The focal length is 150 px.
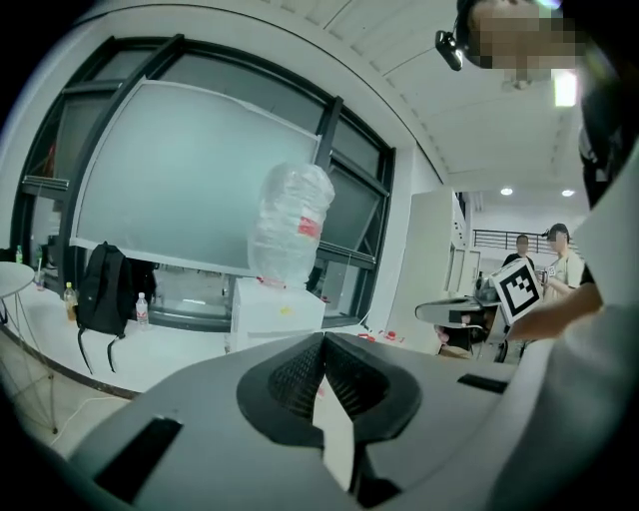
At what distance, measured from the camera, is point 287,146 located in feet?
3.314

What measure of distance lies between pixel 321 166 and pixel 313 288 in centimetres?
105.0

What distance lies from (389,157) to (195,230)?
2149mm

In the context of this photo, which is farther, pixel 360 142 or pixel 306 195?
pixel 360 142

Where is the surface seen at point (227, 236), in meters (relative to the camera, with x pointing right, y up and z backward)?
(-0.604, 0.129, -0.889)

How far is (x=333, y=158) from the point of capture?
114.8cm

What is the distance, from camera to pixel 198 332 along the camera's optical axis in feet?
2.419

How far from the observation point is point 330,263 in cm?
145.6

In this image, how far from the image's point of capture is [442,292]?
39.49 inches

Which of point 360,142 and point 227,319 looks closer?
point 227,319

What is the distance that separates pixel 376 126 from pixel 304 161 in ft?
3.554

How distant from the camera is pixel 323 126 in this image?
112.7 centimetres

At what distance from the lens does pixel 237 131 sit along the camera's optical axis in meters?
0.801

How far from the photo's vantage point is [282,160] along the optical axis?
1008 millimetres

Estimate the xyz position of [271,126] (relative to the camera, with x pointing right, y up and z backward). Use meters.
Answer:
(-0.375, 0.995, -0.916)

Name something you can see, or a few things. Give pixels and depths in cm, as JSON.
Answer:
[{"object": "dispenser", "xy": [275, 315], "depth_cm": 43.9}]

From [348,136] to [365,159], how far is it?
0.332 m

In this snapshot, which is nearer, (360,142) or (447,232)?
(447,232)
